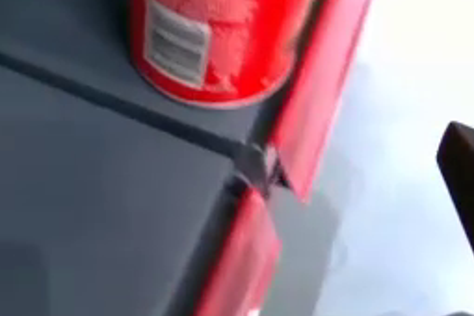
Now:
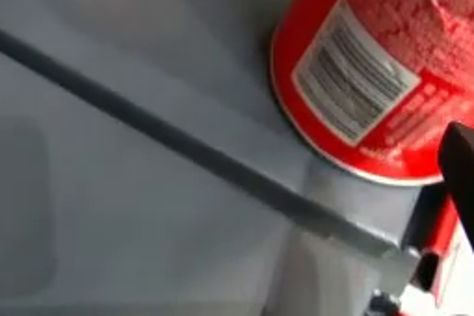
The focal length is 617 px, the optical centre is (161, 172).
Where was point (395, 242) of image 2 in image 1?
[242, 142]
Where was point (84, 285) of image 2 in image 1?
[23, 189]
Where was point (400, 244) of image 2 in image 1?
[246, 142]
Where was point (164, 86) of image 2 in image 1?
[75, 62]
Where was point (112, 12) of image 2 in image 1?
[38, 18]
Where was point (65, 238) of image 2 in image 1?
[9, 162]
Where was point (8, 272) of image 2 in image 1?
out of view
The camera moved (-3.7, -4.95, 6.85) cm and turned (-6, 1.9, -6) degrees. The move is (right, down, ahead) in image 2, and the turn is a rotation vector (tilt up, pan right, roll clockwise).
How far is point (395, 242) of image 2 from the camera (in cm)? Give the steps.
Match in image 1: (242, 142)
Lens distortion: small
With the camera's turn undone = (242, 142) rotated by (6, -1.9, 6) degrees = (228, 85)
Parallax in x = 228 − 395 = -167 px
Pixels from centre = 228 − 161 = 67 px
Depth = (focal length × move right − pixels from centre × move ahead) ÷ parallax = (617 × (-3.7) − 67 × 6.85) ÷ (-167) = (-2282.9 − 458.95) ÷ (-167) = -2741.85 ÷ (-167) = 16.4 cm
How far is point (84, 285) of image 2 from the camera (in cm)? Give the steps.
Match in image 1: (23, 189)
Lens distortion: small
With the camera's turn undone = (23, 189) rotated by (6, -1.9, 6) degrees = (3, 108)
Parallax in y = 108 − 285 = -177 px
Pixels from centre = 108 − 172 = -64 px
Depth = (focal length × move down − pixels from centre × move ahead) ÷ parallax = (617 × (-4.95) − (-64) × 6.85) ÷ (-177) = (-3054.15 − (-438.4)) ÷ (-177) = -2615.75 ÷ (-177) = 14.8 cm
